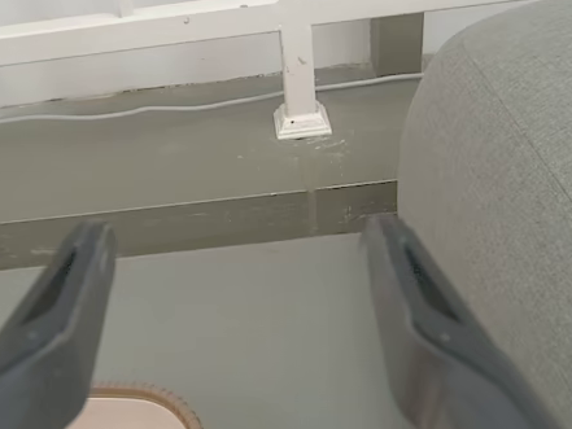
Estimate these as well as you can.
<question>Please determine whether point x=157, y=266 is closer to the camera than point x=375, y=375. Yes or no?</question>
<answer>No</answer>
<question>i need the depth for point x=188, y=100
A rough figure will do. Reply in plain English.</question>
<answer>Roughly 38 inches.</answer>
<question>Is the camera more than 59 inches away from the white railing at x=296, y=1? Yes or no?</question>
<answer>No</answer>
<question>Checking: how far is point x=411, y=61 from my camera right now? A rough figure will do. Reply in plain English.</question>
<answer>40 inches from the camera.</answer>
